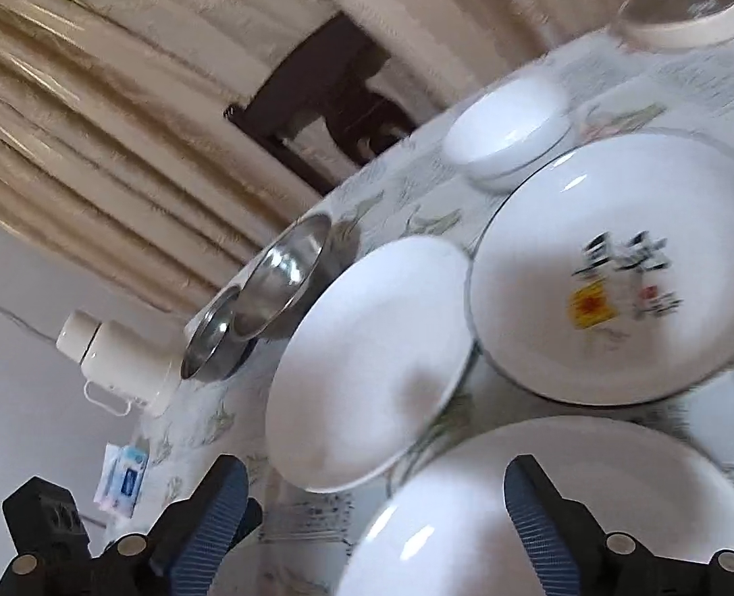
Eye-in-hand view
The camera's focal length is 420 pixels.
I want to know how far the spot at x=250, y=430 is from the spot at x=391, y=520. (Unit: centimeters) Digits only.
24.8

the spot at x=336, y=444 or the flowered plate at x=626, y=273 nearer to camera
If something is missing from the image, reply 'missing'.
flowered plate at x=626, y=273

